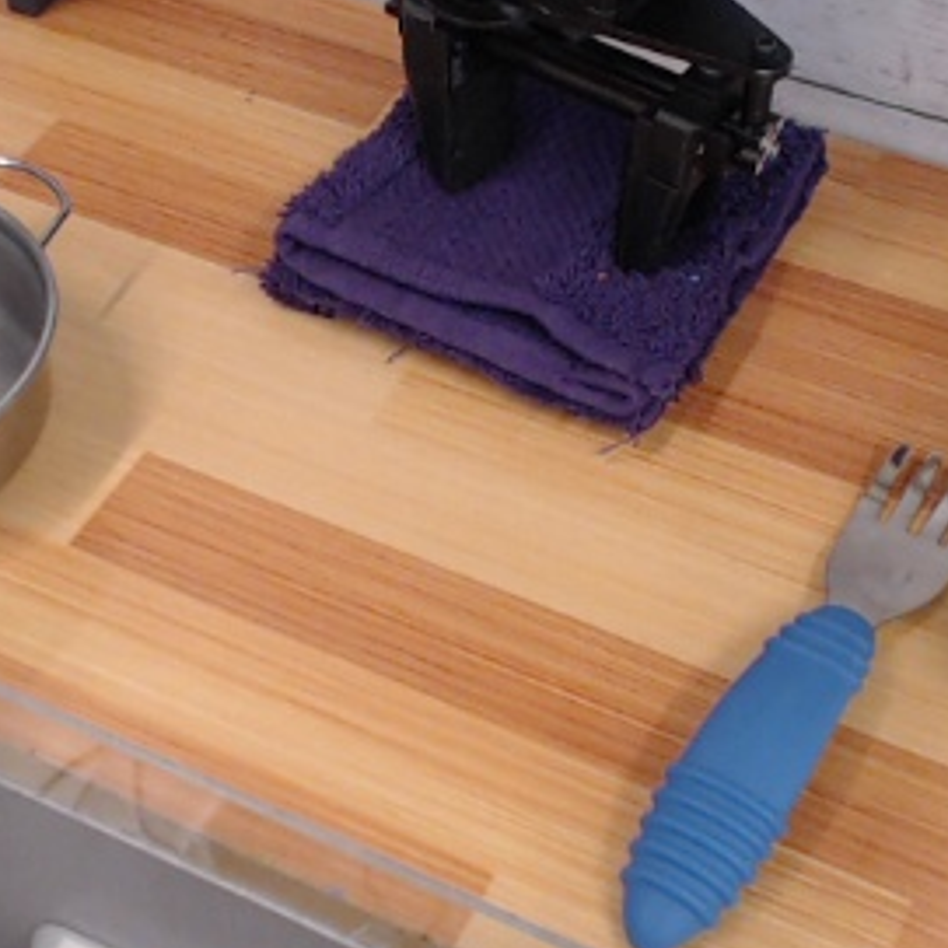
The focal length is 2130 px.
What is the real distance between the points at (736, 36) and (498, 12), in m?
0.062
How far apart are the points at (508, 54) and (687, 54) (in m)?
0.052
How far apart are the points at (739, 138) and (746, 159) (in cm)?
0.5
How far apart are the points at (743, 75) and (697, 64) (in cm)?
1.0
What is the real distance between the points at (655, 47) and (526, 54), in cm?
4.1
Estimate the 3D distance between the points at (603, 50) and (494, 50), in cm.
2.6
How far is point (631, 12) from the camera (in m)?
0.461
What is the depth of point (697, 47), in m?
0.452
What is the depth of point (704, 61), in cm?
45.1
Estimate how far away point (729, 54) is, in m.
0.451
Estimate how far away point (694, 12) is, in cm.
46.1
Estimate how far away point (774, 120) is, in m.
0.464
